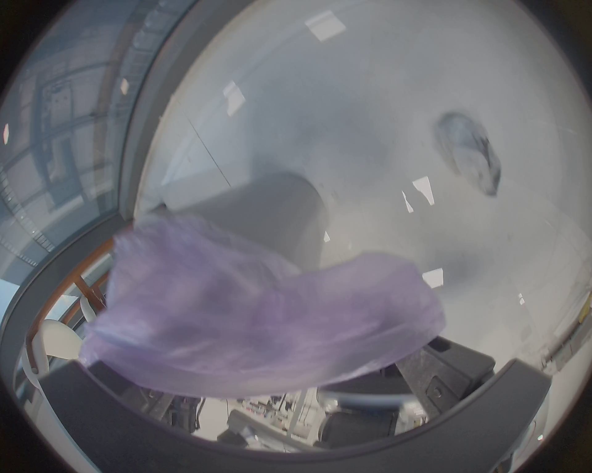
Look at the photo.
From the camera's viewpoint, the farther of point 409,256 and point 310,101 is point 409,256.
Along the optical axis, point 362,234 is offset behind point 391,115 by 120 mm.
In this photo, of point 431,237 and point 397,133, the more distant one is point 431,237.
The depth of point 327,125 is 222 mm.
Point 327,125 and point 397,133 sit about 112 mm from each other.
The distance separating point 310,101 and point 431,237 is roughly 326 mm.
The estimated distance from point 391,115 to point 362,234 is 215 mm.
